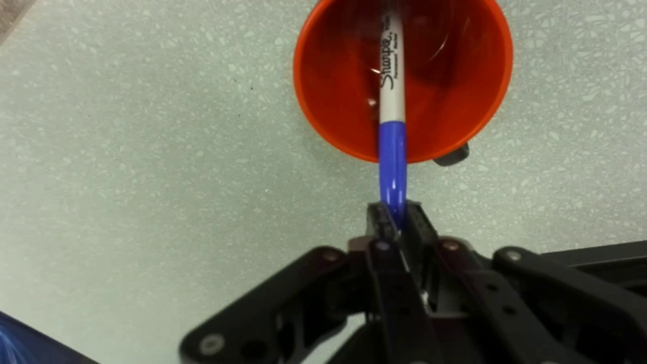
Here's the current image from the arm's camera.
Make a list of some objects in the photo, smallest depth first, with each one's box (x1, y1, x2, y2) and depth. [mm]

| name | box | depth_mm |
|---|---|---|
| blue plastic object | [379, 121, 406, 228] | 169 |
| red cup | [293, 0, 513, 163] | 202 |

